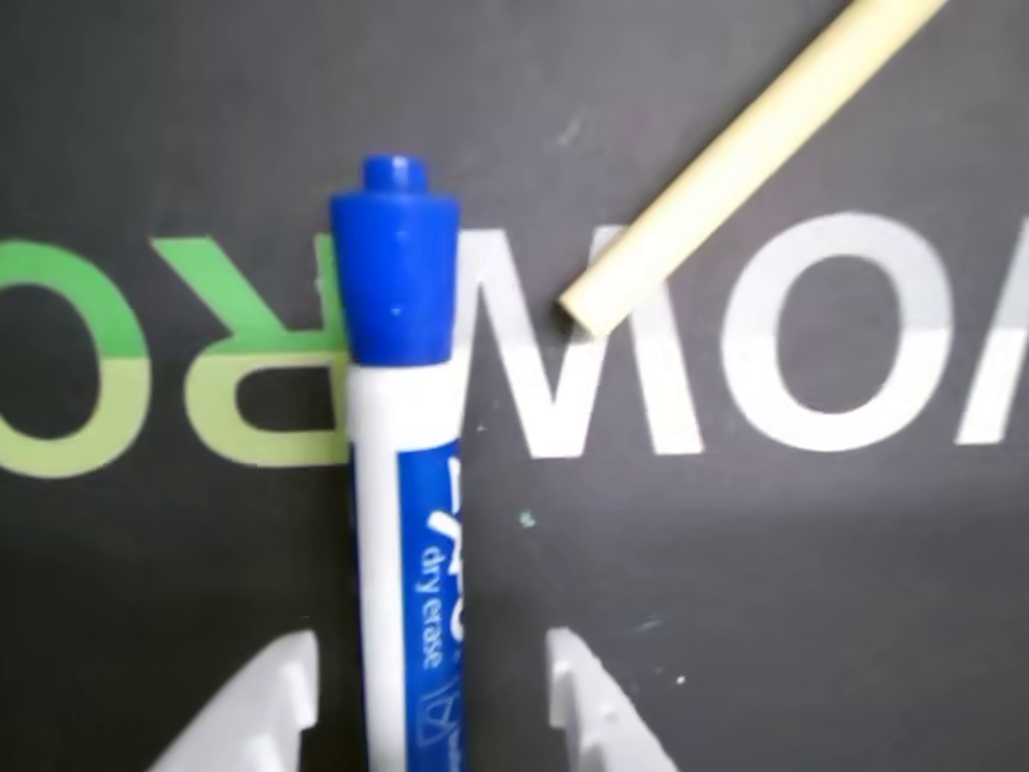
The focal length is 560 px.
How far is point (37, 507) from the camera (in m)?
0.098
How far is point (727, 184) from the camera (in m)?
0.081
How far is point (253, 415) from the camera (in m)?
0.096
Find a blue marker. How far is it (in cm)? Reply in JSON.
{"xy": [407, 481], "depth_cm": 8.0}
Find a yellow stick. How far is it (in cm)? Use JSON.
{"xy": [742, 153], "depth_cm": 8.0}
